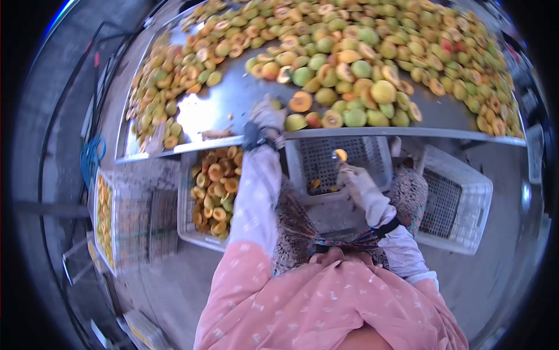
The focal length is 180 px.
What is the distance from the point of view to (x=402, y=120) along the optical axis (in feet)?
1.320

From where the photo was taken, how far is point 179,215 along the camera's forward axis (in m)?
0.714

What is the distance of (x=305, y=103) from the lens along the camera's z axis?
1.557ft

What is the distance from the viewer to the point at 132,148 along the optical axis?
678 millimetres

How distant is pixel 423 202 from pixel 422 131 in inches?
7.52

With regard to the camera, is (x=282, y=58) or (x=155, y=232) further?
(x=155, y=232)

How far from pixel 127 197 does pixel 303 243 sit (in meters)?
0.790

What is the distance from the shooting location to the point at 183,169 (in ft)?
2.408

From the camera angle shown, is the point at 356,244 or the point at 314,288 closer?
the point at 314,288

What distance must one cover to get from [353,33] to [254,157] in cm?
53.8

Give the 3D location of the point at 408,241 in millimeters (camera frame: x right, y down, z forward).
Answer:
(246, 135, 272)

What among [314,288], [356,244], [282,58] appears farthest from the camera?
[282,58]

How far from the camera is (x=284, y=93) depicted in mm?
544

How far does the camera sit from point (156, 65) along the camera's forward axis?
0.573 metres

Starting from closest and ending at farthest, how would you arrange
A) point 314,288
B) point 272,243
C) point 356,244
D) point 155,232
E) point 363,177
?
point 314,288 → point 272,243 → point 363,177 → point 356,244 → point 155,232

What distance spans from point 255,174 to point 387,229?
0.285 meters

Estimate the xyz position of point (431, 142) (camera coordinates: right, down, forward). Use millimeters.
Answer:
(719, -146, 638)

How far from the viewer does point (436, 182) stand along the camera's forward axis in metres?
0.687

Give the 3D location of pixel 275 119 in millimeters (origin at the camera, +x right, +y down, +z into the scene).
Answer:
(-19, -127, 418)

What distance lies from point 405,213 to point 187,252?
1.162 m

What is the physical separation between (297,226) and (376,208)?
0.203 metres

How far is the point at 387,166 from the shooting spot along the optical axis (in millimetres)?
547

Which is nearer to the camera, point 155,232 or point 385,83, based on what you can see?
point 385,83
